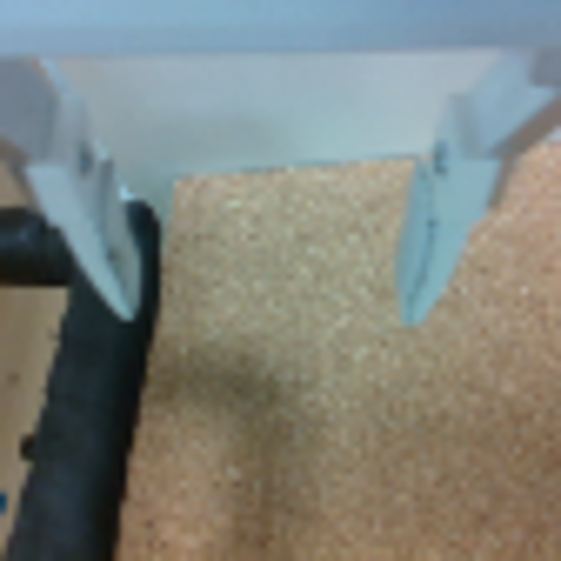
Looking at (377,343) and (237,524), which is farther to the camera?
(377,343)

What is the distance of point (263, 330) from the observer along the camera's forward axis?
399 mm

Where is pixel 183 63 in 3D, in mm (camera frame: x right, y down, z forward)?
(-61, -128, 414)

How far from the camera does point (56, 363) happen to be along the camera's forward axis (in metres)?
0.221

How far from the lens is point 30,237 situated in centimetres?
25.4

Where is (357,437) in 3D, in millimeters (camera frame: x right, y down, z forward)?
(35, 79, 356)

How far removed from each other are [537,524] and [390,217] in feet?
0.623

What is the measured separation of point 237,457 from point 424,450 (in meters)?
0.094

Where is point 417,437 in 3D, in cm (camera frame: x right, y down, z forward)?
(6.5, 7.8, 35.0)

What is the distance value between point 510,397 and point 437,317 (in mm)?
58

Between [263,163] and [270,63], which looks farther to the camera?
[263,163]

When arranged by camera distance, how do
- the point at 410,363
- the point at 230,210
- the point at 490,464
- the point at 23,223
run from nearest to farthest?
the point at 23,223 → the point at 490,464 → the point at 410,363 → the point at 230,210

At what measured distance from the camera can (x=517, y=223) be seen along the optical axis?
41.0cm

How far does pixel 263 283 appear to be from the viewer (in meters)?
0.416

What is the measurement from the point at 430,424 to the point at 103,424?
0.193 metres

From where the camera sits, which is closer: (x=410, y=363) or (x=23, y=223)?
(x=23, y=223)

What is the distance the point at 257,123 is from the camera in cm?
44.4

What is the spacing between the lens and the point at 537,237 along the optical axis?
40.3 cm

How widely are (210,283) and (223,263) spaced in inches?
0.63

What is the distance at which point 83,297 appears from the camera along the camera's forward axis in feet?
0.765

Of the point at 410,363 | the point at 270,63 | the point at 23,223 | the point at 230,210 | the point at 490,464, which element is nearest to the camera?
the point at 23,223

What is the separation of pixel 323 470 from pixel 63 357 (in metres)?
0.171

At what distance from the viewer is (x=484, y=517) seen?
0.325 m
